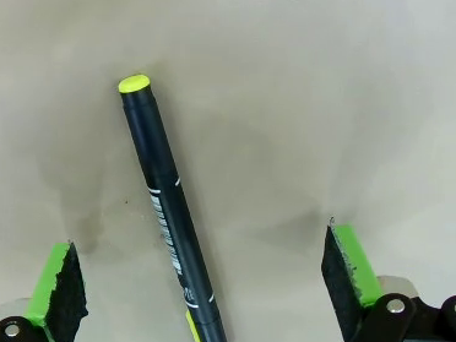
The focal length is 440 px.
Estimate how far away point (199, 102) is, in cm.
13.2
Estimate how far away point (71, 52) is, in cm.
12.8
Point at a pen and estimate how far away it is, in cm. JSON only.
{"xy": [155, 157], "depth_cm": 12.9}
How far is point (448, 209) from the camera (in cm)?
14.5
